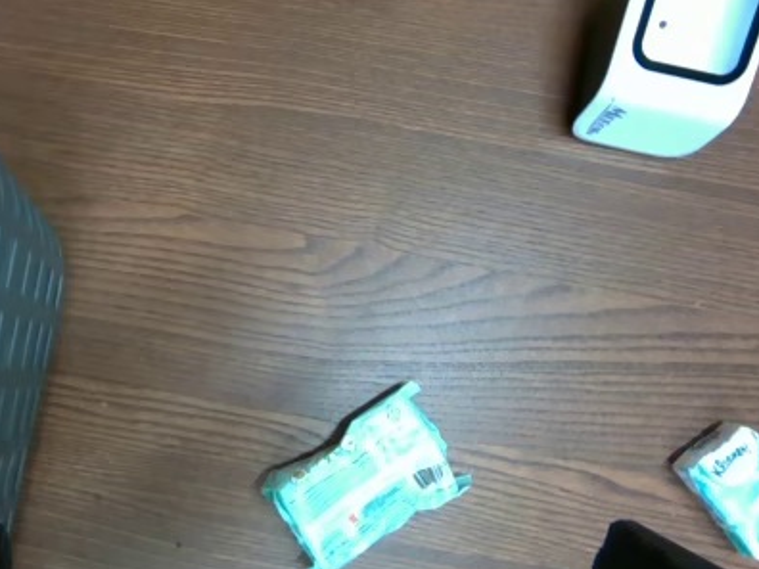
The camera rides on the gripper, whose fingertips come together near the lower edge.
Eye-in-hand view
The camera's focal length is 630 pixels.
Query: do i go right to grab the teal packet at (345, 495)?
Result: Yes
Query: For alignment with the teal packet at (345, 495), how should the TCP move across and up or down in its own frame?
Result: 1.2 inches right, 7.4 inches down
